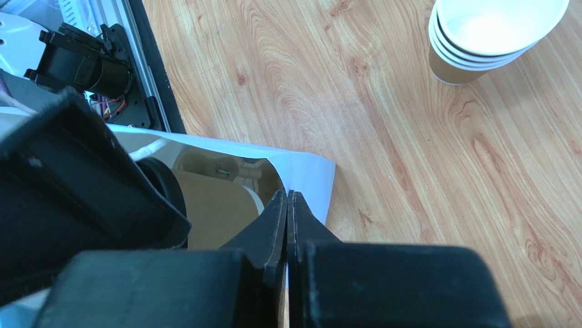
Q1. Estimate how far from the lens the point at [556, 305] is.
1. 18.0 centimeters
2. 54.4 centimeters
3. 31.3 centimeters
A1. 3

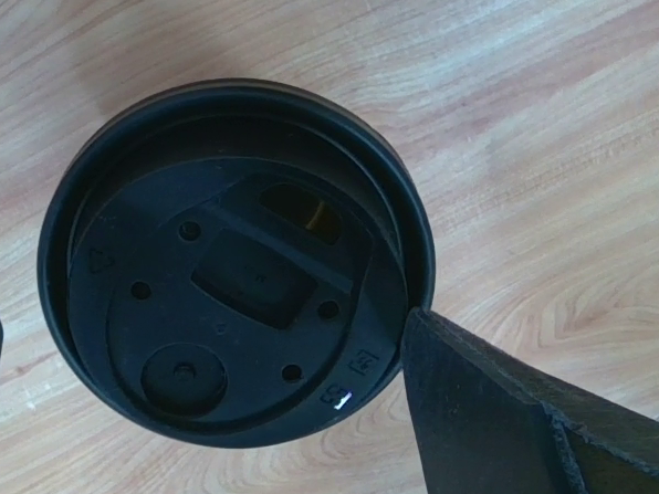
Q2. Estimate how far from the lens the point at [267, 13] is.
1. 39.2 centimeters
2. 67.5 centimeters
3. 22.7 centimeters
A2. 3

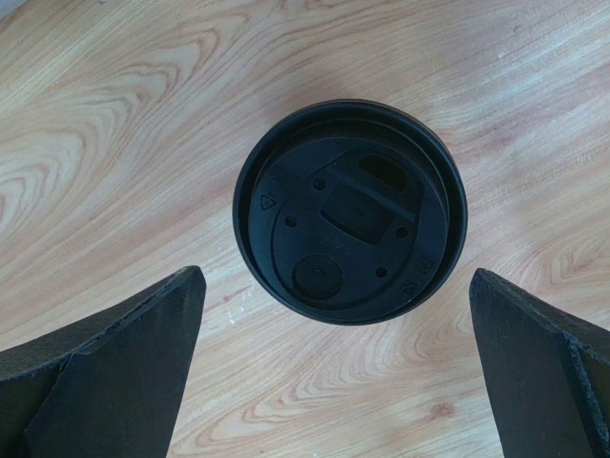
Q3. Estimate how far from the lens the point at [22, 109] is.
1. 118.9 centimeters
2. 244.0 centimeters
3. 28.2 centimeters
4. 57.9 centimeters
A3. 3

